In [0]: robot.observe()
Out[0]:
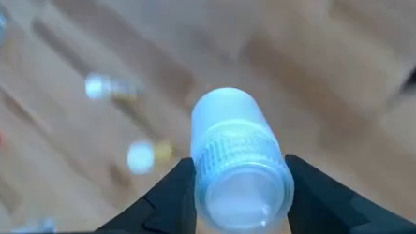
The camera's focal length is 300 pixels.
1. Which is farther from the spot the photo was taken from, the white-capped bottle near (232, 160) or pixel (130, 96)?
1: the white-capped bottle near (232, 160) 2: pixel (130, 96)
2
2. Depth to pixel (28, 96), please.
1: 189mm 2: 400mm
2
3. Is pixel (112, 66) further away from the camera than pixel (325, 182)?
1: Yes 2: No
1
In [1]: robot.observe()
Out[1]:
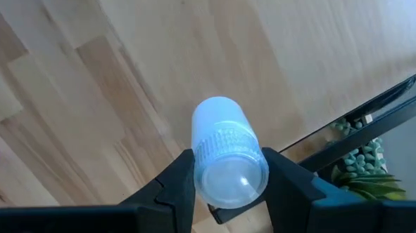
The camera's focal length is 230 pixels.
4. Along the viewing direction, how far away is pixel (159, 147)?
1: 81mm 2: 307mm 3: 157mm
2
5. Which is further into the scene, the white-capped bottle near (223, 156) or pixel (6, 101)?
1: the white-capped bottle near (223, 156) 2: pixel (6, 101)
2
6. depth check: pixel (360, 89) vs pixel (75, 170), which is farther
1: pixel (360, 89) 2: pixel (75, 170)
2
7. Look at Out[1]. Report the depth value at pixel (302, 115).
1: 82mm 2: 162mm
2
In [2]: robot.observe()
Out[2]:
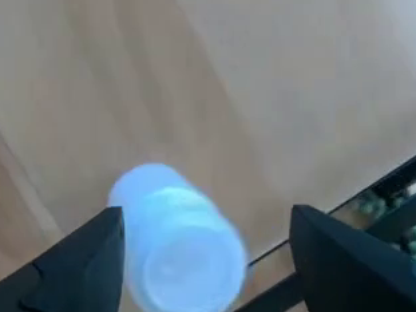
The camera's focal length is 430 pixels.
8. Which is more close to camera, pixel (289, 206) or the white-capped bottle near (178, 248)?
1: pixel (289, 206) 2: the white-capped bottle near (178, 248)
2
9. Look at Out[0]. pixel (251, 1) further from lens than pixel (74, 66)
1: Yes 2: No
2
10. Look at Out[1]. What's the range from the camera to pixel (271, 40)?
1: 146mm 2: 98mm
1
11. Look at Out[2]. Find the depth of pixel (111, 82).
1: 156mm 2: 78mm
1
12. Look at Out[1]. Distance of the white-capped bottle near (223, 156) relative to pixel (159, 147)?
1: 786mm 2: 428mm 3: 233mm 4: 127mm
3
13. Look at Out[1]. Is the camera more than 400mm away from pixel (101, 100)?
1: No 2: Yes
1
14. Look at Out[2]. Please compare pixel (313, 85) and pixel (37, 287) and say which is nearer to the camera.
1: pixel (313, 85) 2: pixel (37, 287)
2
